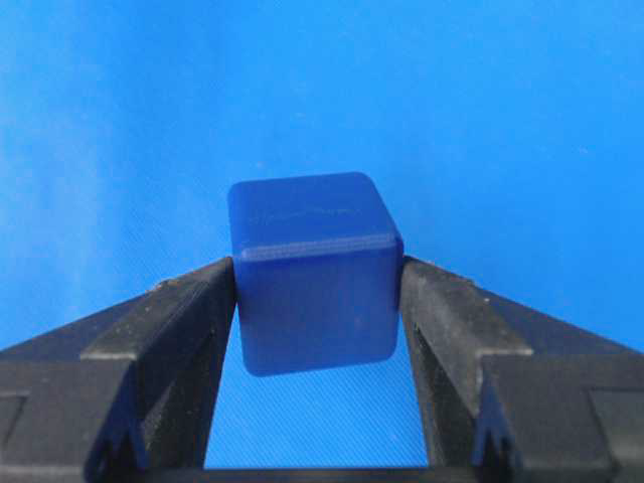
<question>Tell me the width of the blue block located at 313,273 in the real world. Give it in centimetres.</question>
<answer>3.3 centimetres</answer>
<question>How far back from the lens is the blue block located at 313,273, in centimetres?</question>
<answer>12.7 centimetres</answer>
